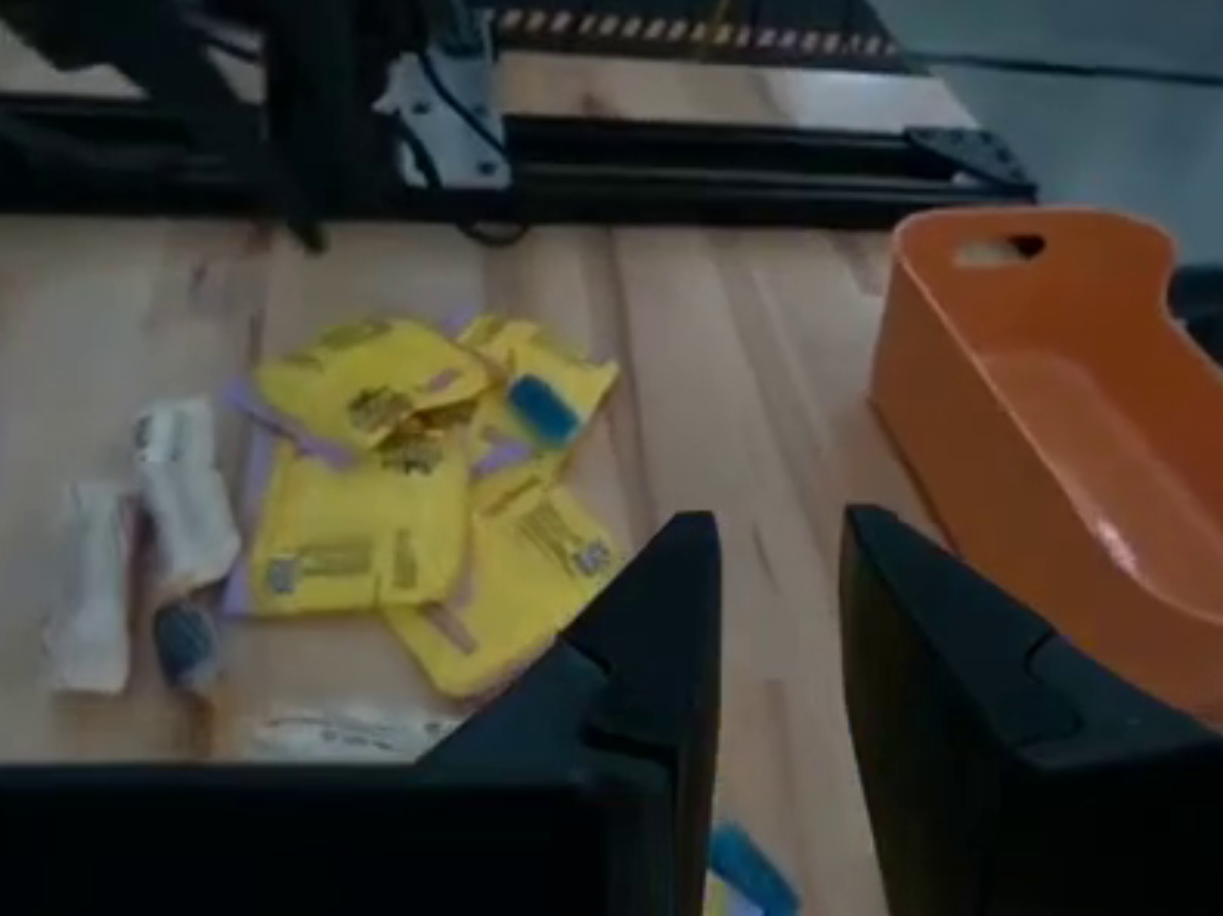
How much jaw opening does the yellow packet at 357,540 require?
0.070 metres or so.
